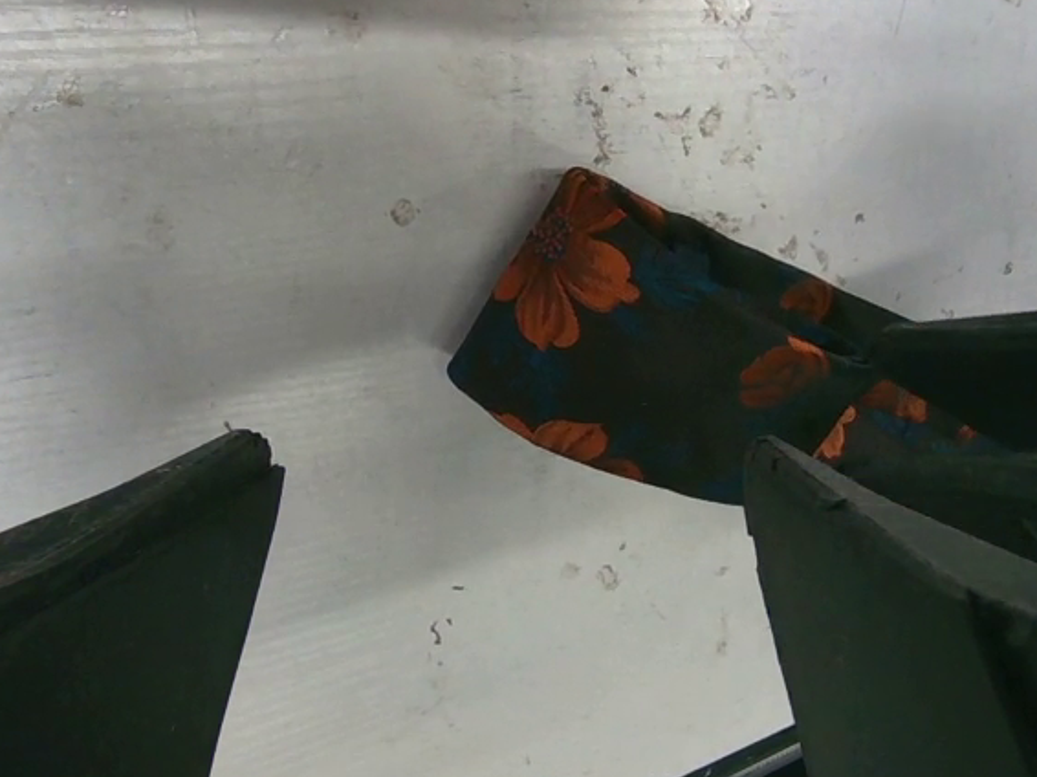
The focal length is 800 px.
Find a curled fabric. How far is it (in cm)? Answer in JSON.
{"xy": [658, 349], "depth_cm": 23.2}
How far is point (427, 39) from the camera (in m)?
0.196
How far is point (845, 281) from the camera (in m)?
0.286
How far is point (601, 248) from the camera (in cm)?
22.6
